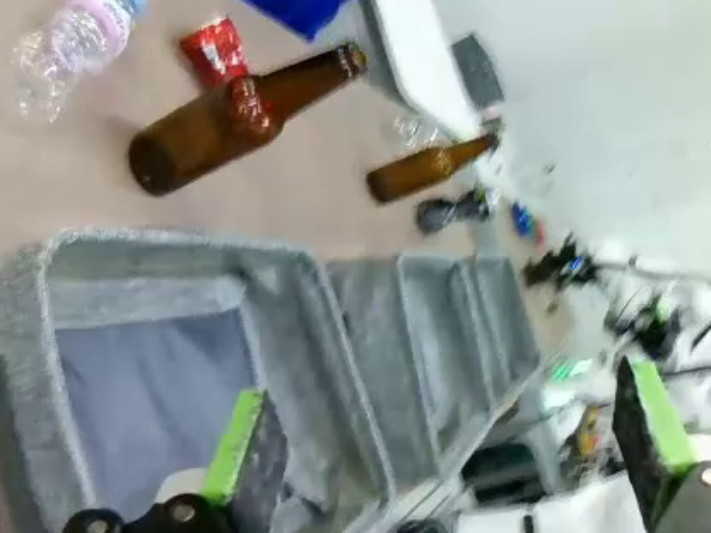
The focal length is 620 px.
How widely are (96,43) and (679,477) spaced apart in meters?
0.409

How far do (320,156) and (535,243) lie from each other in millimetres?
1957

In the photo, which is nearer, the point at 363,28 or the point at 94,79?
the point at 94,79

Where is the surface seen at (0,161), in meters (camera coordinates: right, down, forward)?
(-0.218, -0.060, 0.334)

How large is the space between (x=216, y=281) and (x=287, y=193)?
0.658ft

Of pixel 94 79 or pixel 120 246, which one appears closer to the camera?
pixel 120 246

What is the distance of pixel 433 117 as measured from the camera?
136.8 centimetres

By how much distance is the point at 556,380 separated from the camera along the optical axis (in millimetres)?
2105

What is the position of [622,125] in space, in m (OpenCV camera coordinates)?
(1.548, -0.814, 3.307)

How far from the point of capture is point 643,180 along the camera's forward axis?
326.8cm

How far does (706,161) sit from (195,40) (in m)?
3.347

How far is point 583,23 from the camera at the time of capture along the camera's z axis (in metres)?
2.914

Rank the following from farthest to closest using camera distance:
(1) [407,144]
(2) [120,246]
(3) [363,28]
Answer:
(3) [363,28] > (1) [407,144] > (2) [120,246]

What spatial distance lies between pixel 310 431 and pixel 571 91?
341.3 centimetres

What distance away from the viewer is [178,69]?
1.745 ft

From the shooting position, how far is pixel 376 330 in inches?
21.37

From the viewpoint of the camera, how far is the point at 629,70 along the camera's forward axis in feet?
10.684

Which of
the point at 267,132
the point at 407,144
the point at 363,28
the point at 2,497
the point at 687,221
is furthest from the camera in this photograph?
the point at 687,221

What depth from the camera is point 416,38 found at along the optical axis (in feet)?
4.767

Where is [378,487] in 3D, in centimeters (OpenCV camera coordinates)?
(1.6, 17.6, 47.4)

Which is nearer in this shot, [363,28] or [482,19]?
[363,28]

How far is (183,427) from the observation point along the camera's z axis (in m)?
0.401

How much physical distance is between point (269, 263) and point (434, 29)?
1.461 meters
